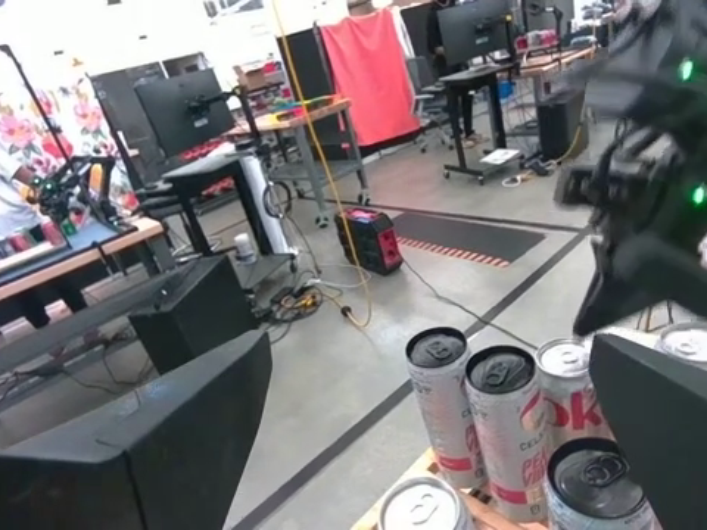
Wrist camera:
[request] the depth at the point at (338, 412) (m)? Number only.
[reply] 2.15
[request] Determine whether the point at (327, 192) is located at a distance greater than 2 metres from the camera. Yes or no?
[reply] yes
[request] Which is the more faraway one, the point at (227, 53) or the point at (320, 208)?
[reply] point at (227, 53)
